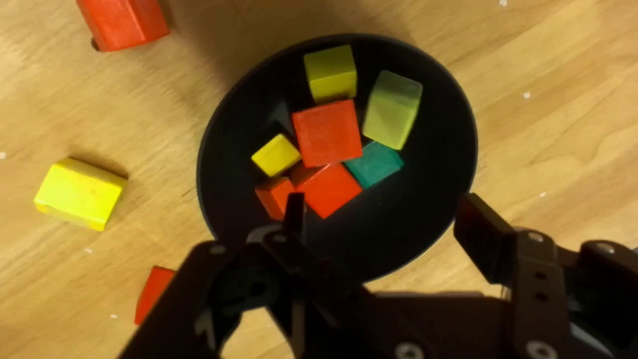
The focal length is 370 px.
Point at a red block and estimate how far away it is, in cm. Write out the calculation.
Position in the image: (326, 126)
Edges: (298, 141), (358, 127)
Apparent size = sqrt((358 - 298)**2 + (141 - 127)**2) = 62 px
Real size ~ 3.9 cm
Distance from the camera = focal length * real size / apparent size = 370 * 3.9 / 62 = 23.3 cm
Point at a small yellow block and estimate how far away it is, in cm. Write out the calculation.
Position in the image: (80, 188)
Edges: (69, 221), (90, 165)
Apparent size = sqrt((90 - 69)**2 + (221 - 165)**2) = 60 px
Real size ~ 3.8 cm
Distance from the camera = focal length * real size / apparent size = 370 * 3.8 / 60 = 23.4 cm
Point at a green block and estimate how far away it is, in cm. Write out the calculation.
Position in the image: (397, 91)
Edges: (379, 142), (404, 77)
Apparent size = sqrt((404 - 379)**2 + (142 - 77)**2) = 70 px
Real size ~ 4.2 cm
Distance from the camera = focal length * real size / apparent size = 370 * 4.2 / 70 = 22.2 cm
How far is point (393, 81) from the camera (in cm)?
22.3
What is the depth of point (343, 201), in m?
0.265
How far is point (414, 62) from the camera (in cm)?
19.9
